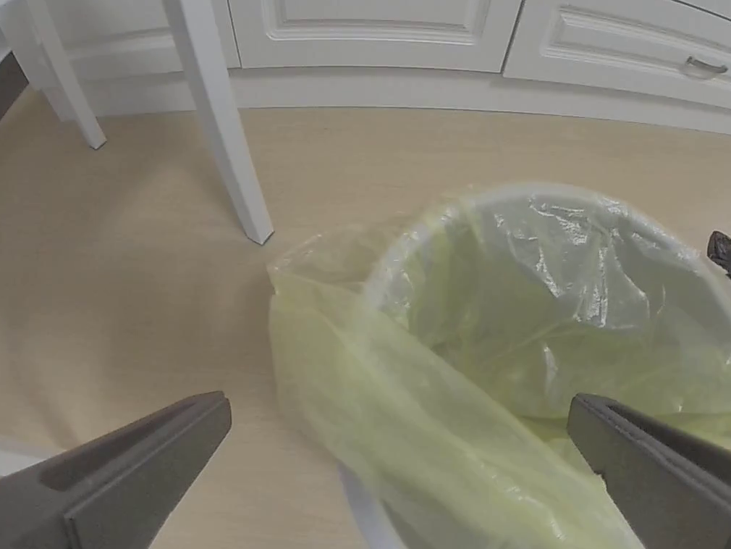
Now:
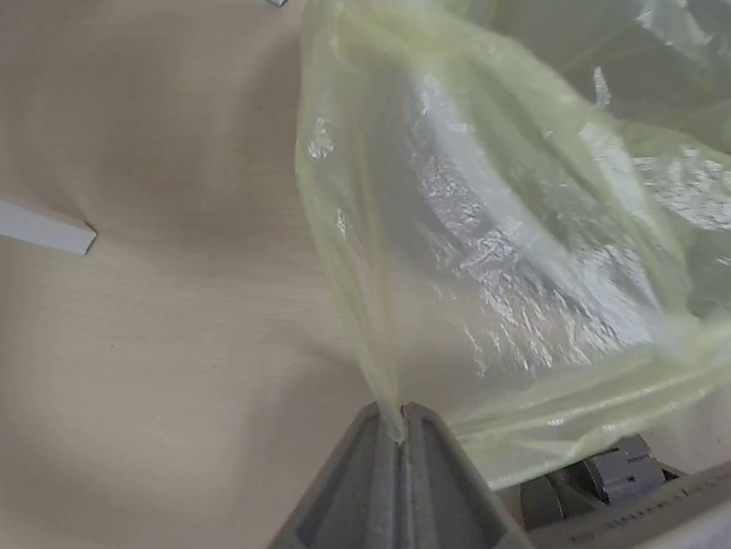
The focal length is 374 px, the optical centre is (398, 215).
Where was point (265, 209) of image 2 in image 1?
[255, 454]
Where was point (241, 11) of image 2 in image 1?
[225, 249]
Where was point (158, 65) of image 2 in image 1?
[150, 302]
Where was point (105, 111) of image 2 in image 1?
[101, 344]
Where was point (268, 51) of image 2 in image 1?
[252, 292]
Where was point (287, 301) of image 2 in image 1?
[281, 542]
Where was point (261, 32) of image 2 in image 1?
[244, 272]
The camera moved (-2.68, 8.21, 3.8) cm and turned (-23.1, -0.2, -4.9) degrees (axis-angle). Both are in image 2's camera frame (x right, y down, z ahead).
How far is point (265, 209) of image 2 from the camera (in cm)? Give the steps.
In image 1: (255, 454)
Lens distortion: too large to triangulate
Estimated depth ≈ 33.0 cm
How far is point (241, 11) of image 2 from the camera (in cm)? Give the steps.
In image 1: (225, 249)
Lens distortion: too large to triangulate
Estimated depth ≈ 37.5 cm
